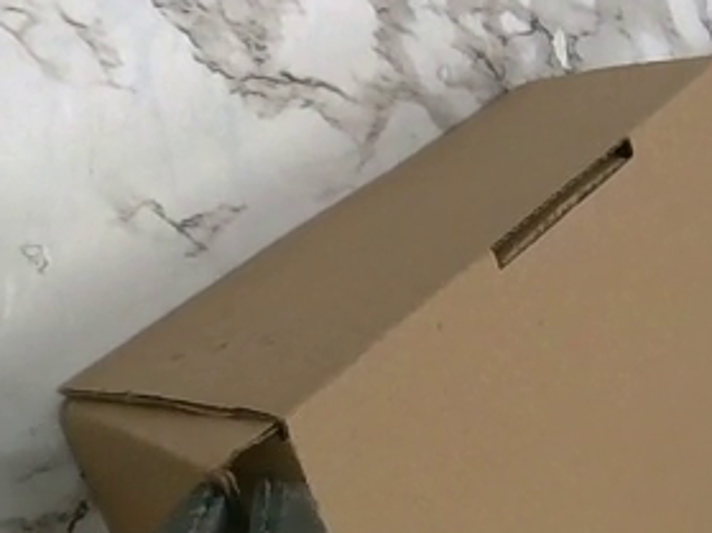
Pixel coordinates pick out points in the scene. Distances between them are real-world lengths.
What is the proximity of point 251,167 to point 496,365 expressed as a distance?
0.075m

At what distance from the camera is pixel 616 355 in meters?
0.224

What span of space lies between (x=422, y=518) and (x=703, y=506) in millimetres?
119

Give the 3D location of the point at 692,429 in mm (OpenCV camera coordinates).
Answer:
(85, 42, 255)

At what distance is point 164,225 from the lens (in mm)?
207

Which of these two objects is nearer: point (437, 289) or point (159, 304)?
point (437, 289)

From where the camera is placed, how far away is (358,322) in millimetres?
174

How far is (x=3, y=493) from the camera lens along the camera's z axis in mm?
176

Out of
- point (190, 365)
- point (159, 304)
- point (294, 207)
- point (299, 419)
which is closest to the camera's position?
point (299, 419)

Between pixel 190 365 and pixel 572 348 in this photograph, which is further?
pixel 572 348

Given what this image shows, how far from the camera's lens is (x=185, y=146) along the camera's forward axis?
0.212 m

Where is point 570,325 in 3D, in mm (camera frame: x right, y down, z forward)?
(44, 12, 209)

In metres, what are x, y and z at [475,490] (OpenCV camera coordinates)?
(0.022, 0.042, 0.183)

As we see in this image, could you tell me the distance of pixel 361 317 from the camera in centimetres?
17.6

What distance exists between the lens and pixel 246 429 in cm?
15.2

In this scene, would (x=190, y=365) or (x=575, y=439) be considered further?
(x=575, y=439)

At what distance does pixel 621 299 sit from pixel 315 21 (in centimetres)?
9.7

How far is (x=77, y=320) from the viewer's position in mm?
190

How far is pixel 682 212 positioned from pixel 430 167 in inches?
2.46

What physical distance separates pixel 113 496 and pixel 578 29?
0.232 m

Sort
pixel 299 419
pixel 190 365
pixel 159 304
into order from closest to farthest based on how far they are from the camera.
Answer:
pixel 299 419 < pixel 190 365 < pixel 159 304

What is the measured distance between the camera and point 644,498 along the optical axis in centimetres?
23.5

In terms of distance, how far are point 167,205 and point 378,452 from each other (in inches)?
2.98
